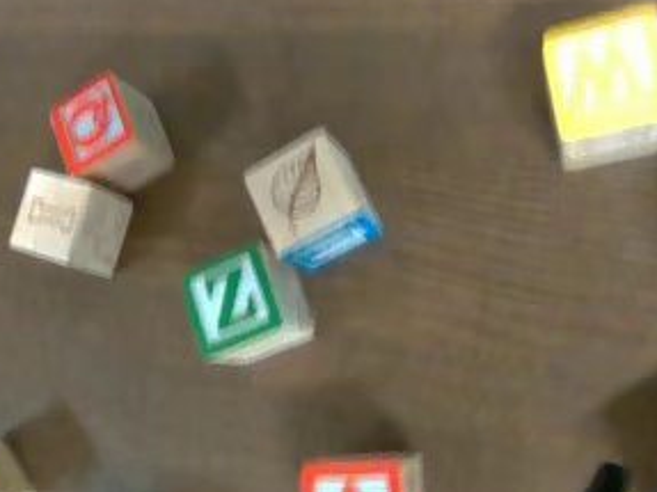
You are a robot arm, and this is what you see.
(1) Pixel (520, 374) — depth (centimeters)? Digits only.
Solution: 24
(2) Pixel (236, 163) — depth (centimeters)? Digits only.
Solution: 28
(3) Pixel (539, 122) — depth (centimeters)? Digits only.
Solution: 25
